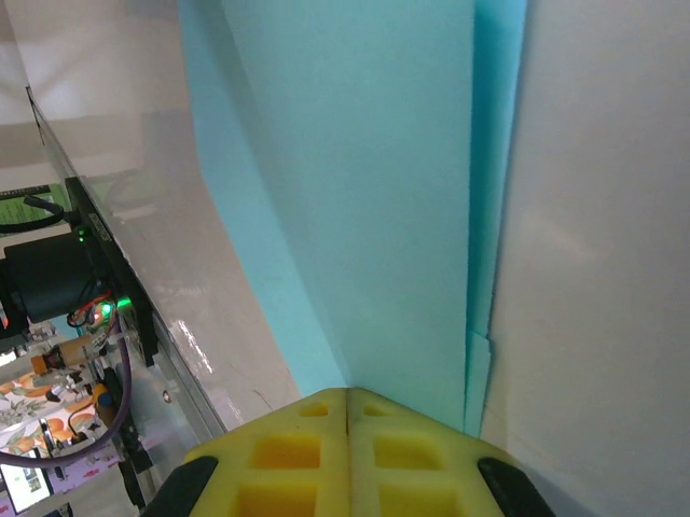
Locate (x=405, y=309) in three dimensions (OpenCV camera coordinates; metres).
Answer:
(0.011, 0.009, 0.073)

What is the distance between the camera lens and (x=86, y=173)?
13.16 inches

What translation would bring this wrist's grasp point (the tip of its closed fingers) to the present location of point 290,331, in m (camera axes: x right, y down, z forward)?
(-0.016, -0.014, 0.021)

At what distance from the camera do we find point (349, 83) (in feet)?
0.22

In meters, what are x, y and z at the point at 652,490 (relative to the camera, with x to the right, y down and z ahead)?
(0.036, 0.027, 0.048)

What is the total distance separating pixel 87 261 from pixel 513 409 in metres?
0.35

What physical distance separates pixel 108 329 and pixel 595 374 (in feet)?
1.23

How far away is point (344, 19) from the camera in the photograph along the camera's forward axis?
64 mm

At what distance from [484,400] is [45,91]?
480mm

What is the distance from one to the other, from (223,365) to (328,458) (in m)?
0.13

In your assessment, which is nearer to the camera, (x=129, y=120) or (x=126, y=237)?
(x=129, y=120)

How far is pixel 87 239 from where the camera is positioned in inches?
12.97

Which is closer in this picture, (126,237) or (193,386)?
(193,386)

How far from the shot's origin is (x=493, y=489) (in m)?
0.06

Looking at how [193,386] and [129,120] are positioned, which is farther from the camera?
[193,386]

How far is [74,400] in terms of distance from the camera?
3.73 meters

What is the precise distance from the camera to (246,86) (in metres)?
0.09

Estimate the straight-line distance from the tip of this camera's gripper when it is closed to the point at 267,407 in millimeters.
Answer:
65

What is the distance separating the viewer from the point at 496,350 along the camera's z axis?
6.1 centimetres

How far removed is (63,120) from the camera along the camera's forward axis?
13.95 inches

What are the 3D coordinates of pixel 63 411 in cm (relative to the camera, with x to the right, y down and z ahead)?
(-243.2, 133.4, 364.2)

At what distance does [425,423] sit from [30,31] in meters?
0.44

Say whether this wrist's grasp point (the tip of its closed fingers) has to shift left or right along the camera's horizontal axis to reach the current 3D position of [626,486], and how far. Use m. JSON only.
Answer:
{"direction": "right", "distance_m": 0.033}

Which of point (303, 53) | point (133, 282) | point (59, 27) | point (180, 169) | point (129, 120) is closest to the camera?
point (303, 53)

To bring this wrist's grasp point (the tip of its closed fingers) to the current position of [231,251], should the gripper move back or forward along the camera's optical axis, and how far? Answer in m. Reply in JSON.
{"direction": "forward", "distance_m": 0.038}

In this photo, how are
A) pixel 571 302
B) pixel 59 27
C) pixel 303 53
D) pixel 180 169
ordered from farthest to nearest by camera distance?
pixel 59 27 → pixel 180 169 → pixel 303 53 → pixel 571 302

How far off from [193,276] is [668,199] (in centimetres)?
16.5
